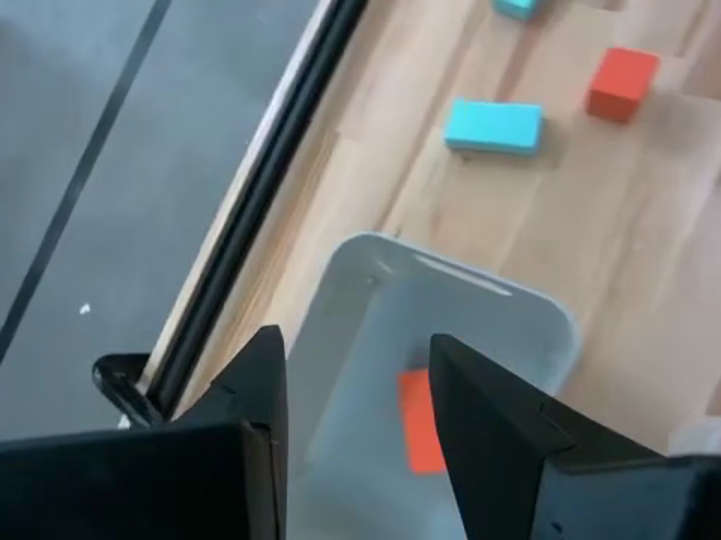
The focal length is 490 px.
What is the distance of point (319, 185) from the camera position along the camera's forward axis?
14.97 inches

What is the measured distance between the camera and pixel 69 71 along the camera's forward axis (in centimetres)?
180.8

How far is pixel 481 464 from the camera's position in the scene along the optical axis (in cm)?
8.0

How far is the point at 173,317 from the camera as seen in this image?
395mm

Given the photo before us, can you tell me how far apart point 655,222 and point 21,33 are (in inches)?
96.63

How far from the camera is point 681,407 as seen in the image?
0.278 m

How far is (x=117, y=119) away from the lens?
168.5 centimetres

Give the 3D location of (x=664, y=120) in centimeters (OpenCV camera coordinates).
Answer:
(19.1, -9.4, 30.9)

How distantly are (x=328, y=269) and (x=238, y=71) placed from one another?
145.4 cm

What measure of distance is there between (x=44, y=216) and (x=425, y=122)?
1839 mm

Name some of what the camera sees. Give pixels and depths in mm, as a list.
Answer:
- red block [421,423]: 294 mm

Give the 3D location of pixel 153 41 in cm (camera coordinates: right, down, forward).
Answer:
(-72.6, -80.5, 168.3)

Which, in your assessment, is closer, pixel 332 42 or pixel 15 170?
pixel 332 42

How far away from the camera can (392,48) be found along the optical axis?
0.379 metres

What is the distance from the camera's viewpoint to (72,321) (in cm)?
162.5

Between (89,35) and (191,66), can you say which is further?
(89,35)

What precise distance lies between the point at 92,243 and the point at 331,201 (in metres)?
1.553

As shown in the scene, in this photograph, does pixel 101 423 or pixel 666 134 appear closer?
pixel 666 134
